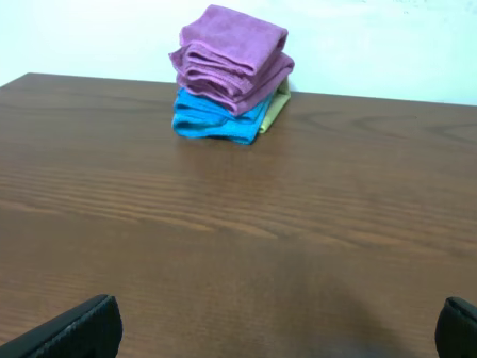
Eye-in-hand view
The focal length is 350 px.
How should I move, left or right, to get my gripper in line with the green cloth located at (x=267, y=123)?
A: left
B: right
A: left
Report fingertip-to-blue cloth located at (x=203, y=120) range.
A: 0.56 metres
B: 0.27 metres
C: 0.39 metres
C: 0.39 metres
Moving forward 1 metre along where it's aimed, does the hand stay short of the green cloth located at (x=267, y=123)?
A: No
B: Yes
A: No
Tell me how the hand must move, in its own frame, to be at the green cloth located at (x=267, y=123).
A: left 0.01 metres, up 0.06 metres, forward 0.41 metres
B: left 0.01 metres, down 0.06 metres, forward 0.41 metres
B: left 0.01 metres, down 0.06 metres, forward 0.41 metres
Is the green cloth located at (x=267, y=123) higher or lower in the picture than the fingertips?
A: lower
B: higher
B: higher
